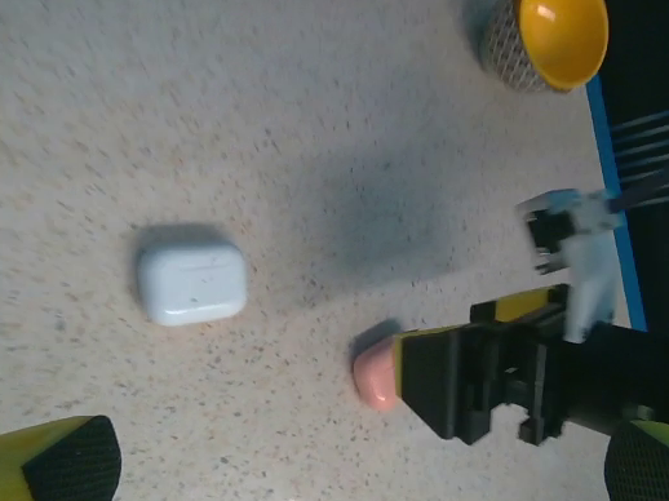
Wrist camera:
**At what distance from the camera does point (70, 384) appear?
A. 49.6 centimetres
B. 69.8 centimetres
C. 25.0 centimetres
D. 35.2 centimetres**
C. 25.0 centimetres

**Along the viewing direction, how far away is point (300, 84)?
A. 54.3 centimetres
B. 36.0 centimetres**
B. 36.0 centimetres

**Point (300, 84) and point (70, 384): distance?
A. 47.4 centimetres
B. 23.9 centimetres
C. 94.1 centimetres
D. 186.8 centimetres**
B. 23.9 centimetres

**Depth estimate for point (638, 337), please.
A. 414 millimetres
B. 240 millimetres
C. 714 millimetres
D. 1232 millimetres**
B. 240 millimetres

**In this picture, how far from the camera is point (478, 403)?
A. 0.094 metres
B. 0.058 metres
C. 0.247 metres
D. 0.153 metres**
C. 0.247 metres

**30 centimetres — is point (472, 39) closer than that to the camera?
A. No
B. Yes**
A. No

